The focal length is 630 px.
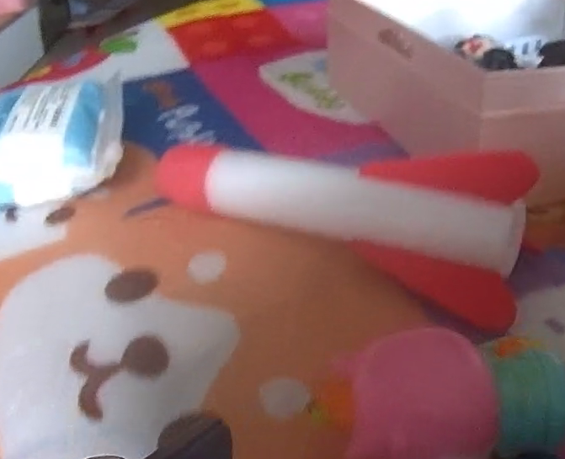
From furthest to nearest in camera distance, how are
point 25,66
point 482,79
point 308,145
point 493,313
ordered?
1. point 25,66
2. point 308,145
3. point 482,79
4. point 493,313

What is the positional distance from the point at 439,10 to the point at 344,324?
271mm

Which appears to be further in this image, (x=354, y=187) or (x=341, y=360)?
(x=354, y=187)

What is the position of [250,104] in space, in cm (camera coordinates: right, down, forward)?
(-2.1, -7.7, 38.9)

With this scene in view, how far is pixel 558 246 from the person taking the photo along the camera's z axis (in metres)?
0.24

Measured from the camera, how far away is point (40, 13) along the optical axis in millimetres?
2288

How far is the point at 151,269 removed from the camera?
0.26m

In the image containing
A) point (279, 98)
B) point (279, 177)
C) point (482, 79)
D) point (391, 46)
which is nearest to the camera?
point (482, 79)

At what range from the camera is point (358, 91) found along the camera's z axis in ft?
1.19

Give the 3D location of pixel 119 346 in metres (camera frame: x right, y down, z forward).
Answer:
(-0.060, 0.041, 0.221)

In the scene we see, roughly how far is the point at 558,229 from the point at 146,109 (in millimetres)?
268

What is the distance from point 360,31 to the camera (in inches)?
13.43

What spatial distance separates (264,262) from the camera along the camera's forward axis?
254 millimetres

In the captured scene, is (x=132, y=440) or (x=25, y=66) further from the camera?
(x=25, y=66)

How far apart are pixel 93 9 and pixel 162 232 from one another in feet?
9.00

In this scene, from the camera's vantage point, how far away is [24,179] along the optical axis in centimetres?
29.7

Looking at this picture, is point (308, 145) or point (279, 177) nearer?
point (279, 177)

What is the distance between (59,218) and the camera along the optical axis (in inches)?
11.83

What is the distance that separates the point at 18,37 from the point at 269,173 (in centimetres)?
211.9

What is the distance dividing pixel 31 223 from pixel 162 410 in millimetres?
149

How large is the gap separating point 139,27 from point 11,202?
28.7 centimetres

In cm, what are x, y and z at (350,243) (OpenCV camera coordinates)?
(2.8, 0.6, 25.8)

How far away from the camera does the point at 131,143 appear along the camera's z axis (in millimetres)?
361
